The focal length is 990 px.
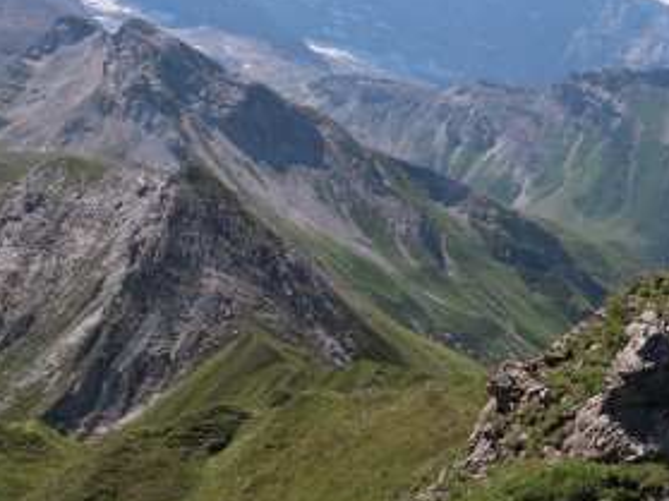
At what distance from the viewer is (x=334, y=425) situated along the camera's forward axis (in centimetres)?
6845

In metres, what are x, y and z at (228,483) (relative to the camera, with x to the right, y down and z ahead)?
(-7.54, 16.48, 69.61)

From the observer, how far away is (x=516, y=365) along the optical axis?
157ft

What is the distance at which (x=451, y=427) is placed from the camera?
57926mm

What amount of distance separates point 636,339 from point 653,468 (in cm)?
501

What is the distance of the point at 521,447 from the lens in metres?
41.5

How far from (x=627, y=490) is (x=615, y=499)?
0.69 meters

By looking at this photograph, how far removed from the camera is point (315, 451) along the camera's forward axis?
64.7 m

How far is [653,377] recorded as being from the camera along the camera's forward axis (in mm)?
36767

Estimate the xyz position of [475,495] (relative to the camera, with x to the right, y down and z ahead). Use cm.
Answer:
(533, 945, 3909)

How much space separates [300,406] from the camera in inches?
3091

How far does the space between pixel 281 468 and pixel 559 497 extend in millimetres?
31548

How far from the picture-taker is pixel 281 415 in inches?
3101

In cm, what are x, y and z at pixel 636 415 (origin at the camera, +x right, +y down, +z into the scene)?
(1073, 600, 3727)

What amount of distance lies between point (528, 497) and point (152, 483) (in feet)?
154

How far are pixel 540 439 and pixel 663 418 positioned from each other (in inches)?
216

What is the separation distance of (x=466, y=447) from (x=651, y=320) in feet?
34.2

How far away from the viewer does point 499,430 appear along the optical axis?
44280 mm
